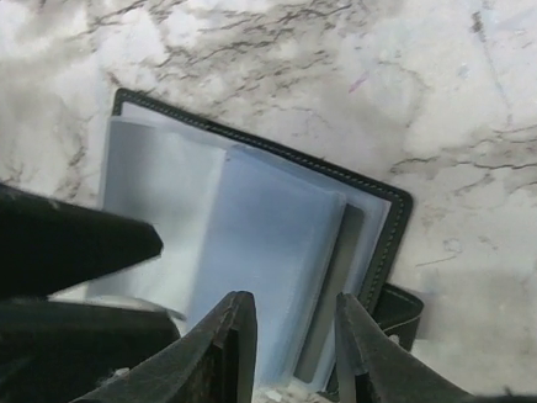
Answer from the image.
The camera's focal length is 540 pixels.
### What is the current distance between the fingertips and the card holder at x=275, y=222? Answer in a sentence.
The distance separating the card holder from the fingertips is 8.4 cm.

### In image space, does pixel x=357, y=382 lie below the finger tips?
Yes.

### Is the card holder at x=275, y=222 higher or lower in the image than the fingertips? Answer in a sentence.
The card holder at x=275, y=222 is higher in the image.

